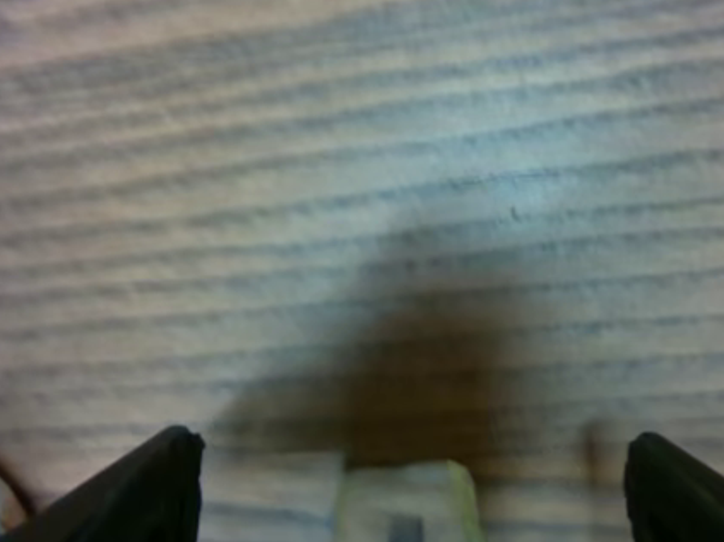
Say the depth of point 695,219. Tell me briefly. 4.4 inches.
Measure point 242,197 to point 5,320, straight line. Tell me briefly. It's about 2.4 inches.
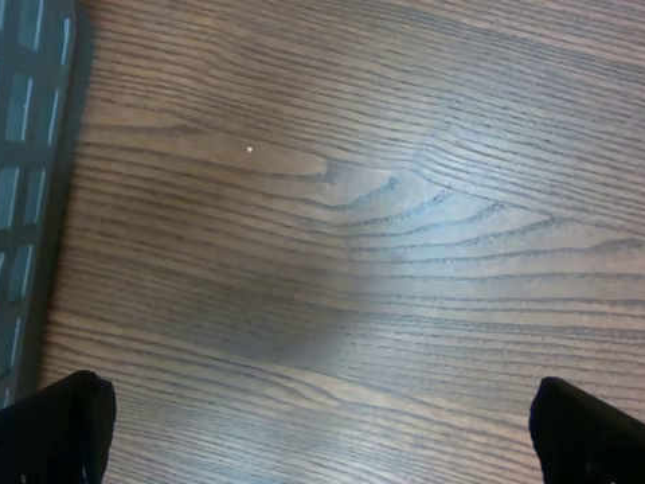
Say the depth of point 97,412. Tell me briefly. 3.7 inches.
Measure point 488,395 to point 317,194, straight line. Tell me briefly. It's about 6.2 inches.
